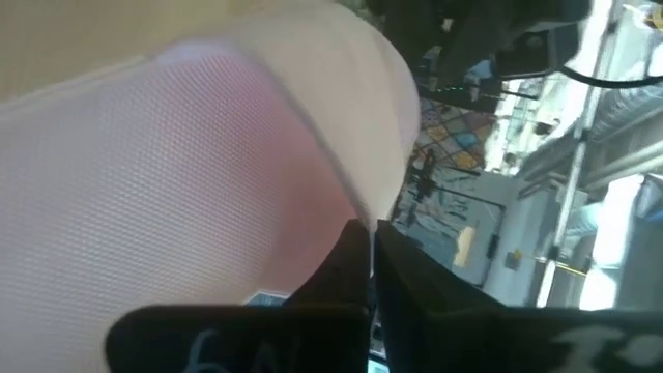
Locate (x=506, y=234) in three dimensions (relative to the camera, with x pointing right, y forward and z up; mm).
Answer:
(1890, 3661, -541)

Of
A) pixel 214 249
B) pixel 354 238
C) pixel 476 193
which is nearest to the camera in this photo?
pixel 354 238

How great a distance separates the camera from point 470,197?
152.09 inches

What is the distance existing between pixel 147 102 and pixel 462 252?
4.026m

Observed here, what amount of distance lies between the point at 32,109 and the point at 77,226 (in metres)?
0.041

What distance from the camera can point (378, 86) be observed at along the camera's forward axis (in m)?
0.154

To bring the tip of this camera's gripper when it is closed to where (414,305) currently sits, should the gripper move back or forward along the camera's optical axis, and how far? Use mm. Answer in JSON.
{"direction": "back", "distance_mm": 48}

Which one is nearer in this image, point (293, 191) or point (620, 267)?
point (293, 191)

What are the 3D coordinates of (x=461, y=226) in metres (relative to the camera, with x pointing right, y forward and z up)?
(1.466, 3.835, -0.470)

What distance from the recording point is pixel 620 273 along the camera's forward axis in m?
2.706

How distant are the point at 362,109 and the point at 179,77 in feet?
0.236

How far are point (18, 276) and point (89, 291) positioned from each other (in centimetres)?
2.1

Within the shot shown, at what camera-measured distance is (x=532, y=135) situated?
12.367 ft

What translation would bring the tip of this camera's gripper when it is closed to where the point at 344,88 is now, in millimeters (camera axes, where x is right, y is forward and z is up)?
(-6, 30, 58)

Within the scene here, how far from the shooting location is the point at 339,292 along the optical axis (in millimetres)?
62

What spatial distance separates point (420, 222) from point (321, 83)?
4021 millimetres

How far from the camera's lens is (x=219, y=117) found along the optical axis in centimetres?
12.9

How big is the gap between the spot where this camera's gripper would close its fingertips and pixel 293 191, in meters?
0.049

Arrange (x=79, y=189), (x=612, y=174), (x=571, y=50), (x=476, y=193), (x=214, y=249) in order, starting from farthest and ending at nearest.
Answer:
1. (x=476, y=193)
2. (x=612, y=174)
3. (x=571, y=50)
4. (x=214, y=249)
5. (x=79, y=189)

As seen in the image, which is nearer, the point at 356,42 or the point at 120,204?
the point at 120,204

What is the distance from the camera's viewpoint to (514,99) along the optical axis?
3900mm

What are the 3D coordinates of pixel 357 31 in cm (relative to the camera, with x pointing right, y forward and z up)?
(1.1, 15.3, 7.0)

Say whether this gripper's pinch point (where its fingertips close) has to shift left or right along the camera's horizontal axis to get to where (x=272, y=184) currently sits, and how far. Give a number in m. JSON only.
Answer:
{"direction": "left", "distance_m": 0.036}

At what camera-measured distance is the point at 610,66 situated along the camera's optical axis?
11.090 feet

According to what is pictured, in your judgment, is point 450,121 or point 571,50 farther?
point 450,121

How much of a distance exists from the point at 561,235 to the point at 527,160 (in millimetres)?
872

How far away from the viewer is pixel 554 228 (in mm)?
3538
